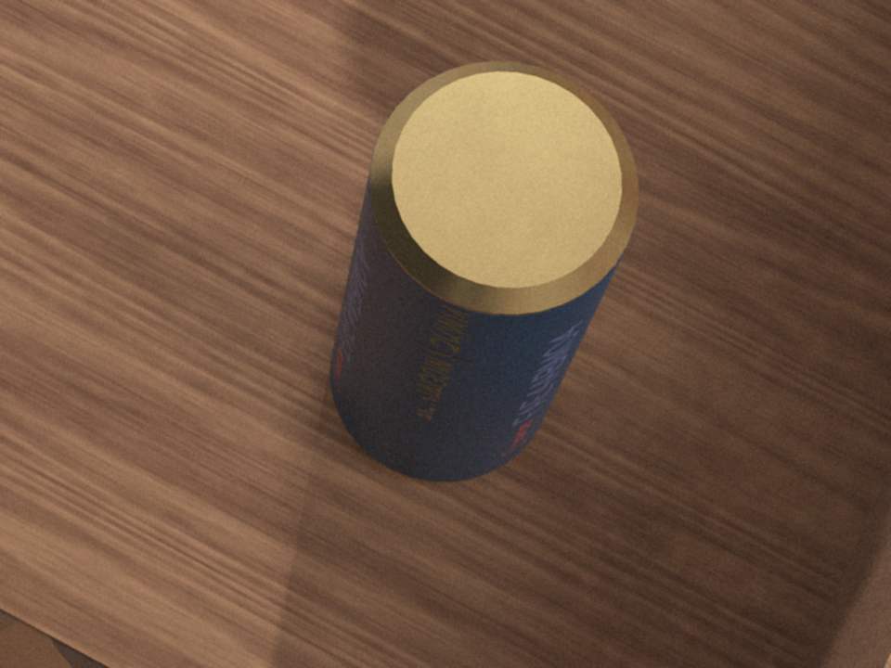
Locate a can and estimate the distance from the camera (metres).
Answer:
[477,266], 0.531 metres

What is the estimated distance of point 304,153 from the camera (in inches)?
26.72

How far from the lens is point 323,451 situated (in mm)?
656

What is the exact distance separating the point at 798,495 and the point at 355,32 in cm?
15.8

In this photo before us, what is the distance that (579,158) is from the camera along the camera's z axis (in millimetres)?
540

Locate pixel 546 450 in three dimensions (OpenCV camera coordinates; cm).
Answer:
(2.4, 2.8, 66.1)

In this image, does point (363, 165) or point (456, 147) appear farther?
point (363, 165)

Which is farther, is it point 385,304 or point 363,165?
point 363,165

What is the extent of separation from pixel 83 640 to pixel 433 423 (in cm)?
10.0

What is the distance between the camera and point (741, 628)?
0.653m

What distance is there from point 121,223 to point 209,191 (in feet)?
0.075

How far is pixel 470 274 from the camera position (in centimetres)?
53.0

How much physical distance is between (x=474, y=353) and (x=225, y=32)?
16.3 centimetres

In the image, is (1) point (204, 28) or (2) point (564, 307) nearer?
(2) point (564, 307)

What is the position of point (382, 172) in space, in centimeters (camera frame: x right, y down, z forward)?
(-1.2, -3.1, 53.7)

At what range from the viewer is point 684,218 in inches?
26.91

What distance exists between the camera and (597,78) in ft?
2.273

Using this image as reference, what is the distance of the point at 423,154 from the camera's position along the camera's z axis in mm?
537
